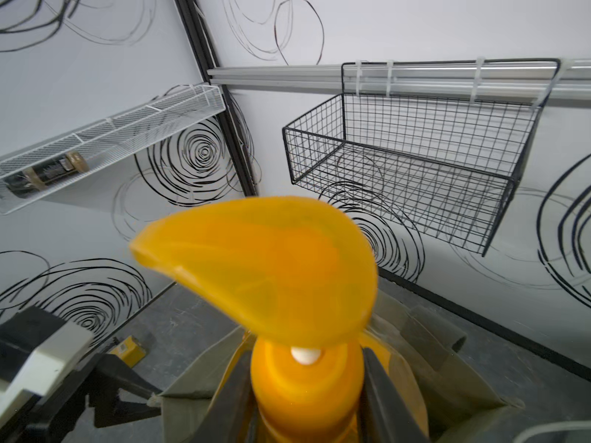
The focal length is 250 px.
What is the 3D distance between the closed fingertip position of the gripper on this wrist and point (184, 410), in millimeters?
230

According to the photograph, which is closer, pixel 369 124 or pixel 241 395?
pixel 241 395

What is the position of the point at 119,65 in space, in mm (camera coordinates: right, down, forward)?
(-372, -307, 539)

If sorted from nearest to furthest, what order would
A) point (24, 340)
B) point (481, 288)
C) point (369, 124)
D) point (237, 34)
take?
point (24, 340)
point (369, 124)
point (481, 288)
point (237, 34)

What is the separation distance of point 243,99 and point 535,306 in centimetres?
76.7

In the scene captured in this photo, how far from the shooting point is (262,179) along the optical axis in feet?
2.773

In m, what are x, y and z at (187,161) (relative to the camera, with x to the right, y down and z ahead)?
(-0.300, -0.155, 0.703)

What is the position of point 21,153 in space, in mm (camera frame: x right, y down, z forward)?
(-492, -114, 466)

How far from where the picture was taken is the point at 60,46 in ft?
1.551

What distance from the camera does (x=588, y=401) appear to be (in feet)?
1.201

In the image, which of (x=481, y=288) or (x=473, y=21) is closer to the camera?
(x=473, y=21)

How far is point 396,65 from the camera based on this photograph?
33.5cm

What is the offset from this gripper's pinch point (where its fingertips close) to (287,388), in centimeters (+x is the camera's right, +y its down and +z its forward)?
(-0.7, -0.8, -2.7)

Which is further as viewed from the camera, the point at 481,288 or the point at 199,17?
the point at 199,17

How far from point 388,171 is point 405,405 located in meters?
0.482

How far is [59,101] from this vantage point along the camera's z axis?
1.616ft

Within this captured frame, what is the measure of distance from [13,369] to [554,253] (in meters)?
0.610

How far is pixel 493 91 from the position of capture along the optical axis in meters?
0.279

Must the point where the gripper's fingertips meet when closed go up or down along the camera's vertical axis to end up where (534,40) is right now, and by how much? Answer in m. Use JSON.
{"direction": "up", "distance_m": 0.236}

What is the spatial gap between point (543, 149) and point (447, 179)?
0.126 metres

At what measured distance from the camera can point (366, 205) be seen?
0.583 m

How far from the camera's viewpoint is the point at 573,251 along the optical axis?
1.138 feet

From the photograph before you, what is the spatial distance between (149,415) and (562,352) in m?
0.649

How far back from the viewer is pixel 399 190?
0.497m

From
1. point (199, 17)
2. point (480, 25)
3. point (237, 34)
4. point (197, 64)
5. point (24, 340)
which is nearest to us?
point (24, 340)

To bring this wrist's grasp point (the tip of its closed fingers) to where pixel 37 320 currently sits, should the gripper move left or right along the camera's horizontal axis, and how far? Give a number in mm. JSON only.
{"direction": "left", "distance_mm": 178}

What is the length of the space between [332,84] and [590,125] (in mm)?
331
